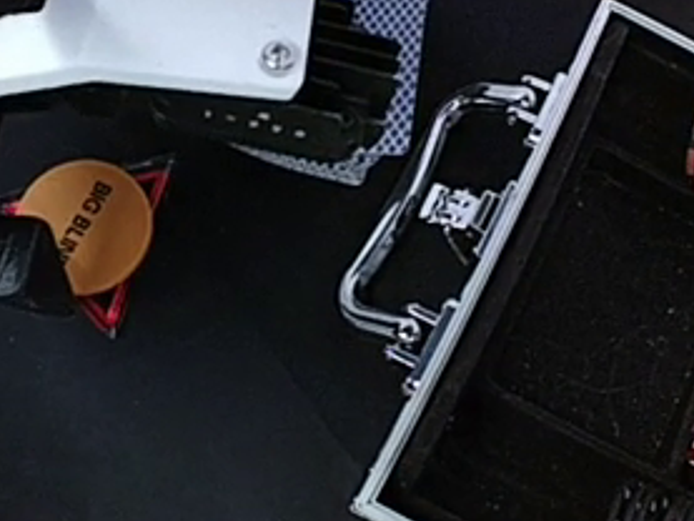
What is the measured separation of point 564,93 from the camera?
28.7 cm

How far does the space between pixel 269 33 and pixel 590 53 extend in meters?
0.16

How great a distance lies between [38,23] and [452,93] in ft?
0.62

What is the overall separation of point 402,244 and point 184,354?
0.08 metres

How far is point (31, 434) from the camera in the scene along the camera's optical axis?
266mm

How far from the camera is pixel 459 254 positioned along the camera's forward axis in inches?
11.44

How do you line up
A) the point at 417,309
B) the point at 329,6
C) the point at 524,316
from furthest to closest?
the point at 524,316 → the point at 417,309 → the point at 329,6

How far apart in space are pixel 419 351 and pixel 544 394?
0.05m

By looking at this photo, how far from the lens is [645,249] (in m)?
0.30

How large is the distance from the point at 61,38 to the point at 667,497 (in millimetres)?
222

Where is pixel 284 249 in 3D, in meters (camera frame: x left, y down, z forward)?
(0.022, -0.004, 0.296)

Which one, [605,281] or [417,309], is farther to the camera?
[605,281]

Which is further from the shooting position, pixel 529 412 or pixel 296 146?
pixel 529 412

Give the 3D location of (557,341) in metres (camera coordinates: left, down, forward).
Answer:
(-0.072, 0.029, 0.287)

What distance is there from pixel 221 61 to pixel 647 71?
7.77 inches

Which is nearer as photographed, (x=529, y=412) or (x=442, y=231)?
(x=529, y=412)

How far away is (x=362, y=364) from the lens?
0.935ft

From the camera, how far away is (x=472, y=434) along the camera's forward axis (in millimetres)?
268

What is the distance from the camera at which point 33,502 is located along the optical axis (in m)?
0.26

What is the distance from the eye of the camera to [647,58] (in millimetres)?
303

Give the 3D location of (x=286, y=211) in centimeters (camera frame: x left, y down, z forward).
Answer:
(2.1, -1.7, 30.0)

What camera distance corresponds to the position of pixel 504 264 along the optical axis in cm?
26.5

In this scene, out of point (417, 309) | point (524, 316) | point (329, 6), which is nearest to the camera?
point (329, 6)
